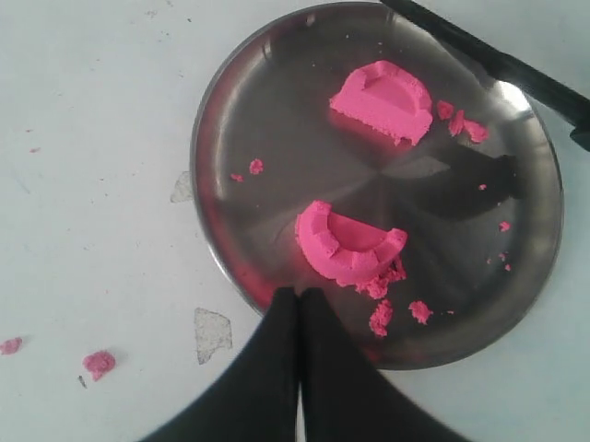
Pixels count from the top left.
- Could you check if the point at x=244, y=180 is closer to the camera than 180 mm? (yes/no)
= no
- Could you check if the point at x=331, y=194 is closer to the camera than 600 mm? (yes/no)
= yes
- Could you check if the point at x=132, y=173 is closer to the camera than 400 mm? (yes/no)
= yes
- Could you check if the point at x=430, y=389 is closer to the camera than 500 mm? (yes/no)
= yes
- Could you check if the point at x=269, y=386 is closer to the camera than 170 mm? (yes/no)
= yes
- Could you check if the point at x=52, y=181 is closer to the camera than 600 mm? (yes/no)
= yes
